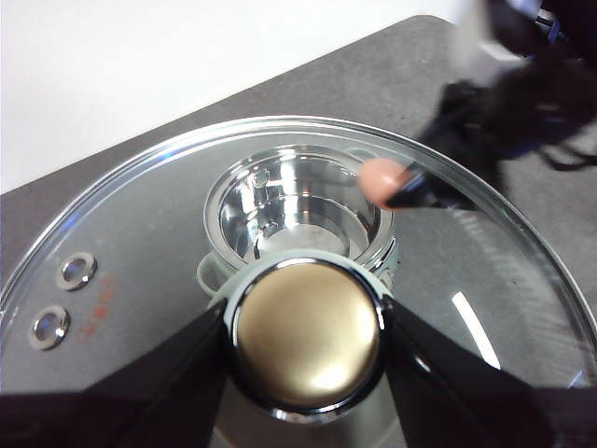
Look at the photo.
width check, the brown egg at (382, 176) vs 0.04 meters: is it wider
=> nope
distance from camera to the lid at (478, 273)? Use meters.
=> 0.617 meters
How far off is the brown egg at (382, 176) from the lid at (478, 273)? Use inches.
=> 17.5 inches
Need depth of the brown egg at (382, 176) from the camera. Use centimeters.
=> 23.7 centimeters
